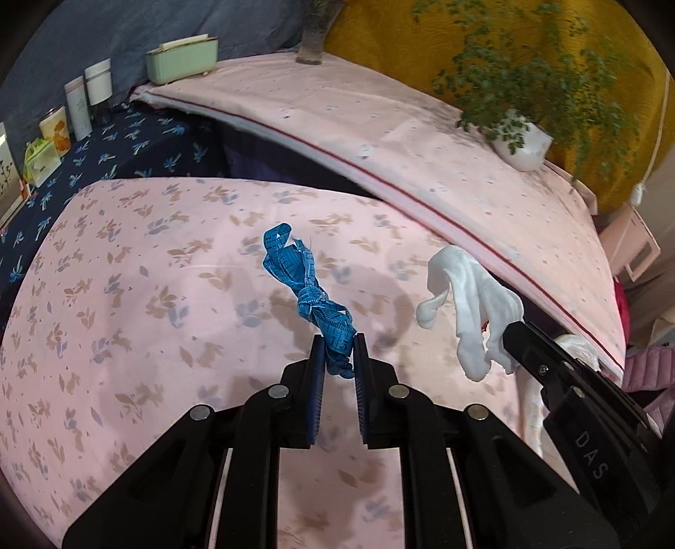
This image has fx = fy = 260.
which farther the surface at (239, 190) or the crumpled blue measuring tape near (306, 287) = The surface at (239, 190).
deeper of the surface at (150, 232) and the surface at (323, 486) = The surface at (150, 232).
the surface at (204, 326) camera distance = 20 centimeters.
